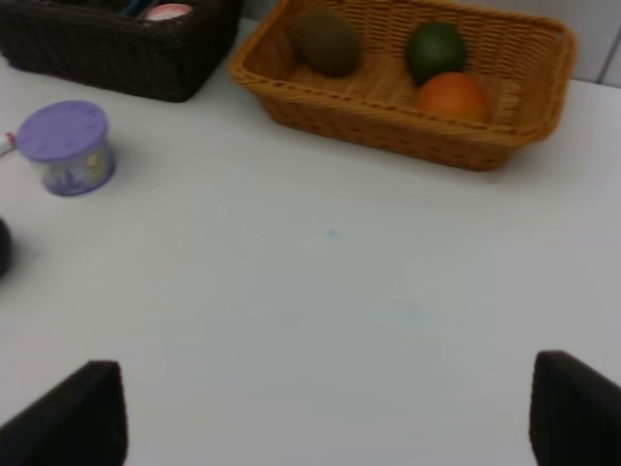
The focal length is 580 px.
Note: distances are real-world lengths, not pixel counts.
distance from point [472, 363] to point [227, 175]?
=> 27cm.
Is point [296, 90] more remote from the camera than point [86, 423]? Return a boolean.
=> True
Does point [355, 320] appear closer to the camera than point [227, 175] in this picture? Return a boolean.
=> True
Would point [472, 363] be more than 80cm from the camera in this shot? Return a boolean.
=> False
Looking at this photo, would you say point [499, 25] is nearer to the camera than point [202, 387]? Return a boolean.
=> False
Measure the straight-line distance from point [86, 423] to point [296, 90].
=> 44cm.
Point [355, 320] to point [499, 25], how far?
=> 35cm.
